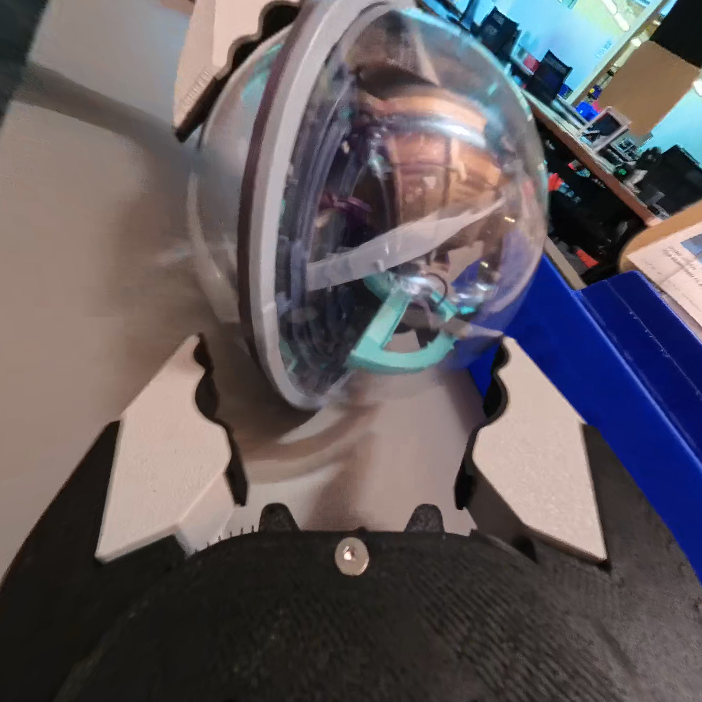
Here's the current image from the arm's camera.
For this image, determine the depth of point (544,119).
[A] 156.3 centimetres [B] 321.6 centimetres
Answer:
[A] 156.3 centimetres
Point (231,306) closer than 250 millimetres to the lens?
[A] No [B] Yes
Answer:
[B] Yes
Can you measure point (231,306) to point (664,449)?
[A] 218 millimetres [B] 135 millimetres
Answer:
[A] 218 millimetres
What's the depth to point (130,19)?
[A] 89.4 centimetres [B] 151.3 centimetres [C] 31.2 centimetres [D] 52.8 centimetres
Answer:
[C] 31.2 centimetres
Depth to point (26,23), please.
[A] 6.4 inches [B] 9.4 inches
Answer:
[B] 9.4 inches
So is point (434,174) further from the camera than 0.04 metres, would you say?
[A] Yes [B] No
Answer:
[A] Yes
